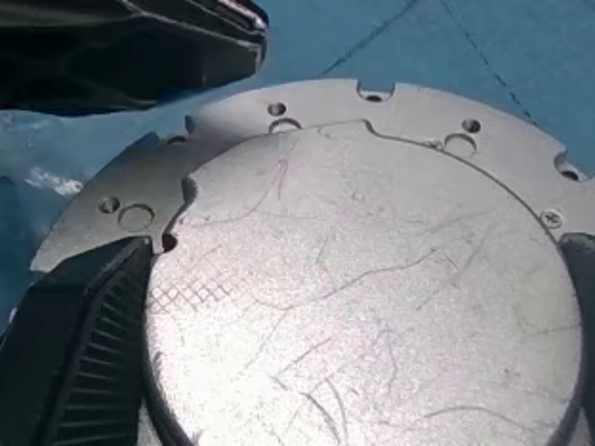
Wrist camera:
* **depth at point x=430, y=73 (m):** 0.185
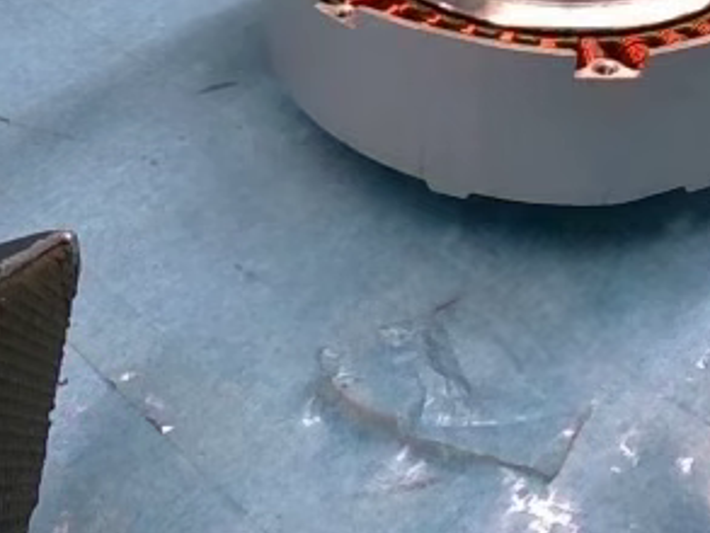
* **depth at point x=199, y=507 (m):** 0.111
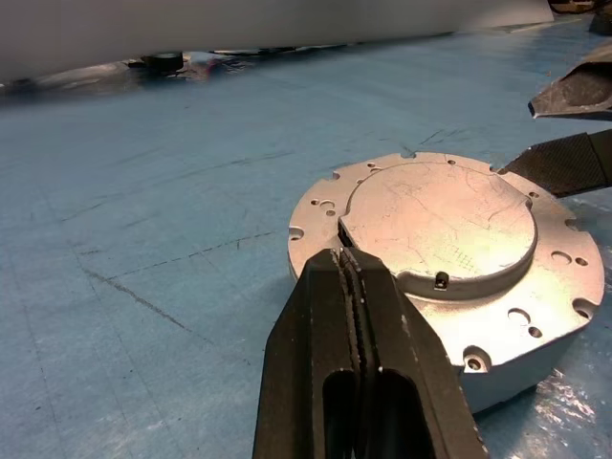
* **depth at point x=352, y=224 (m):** 0.119
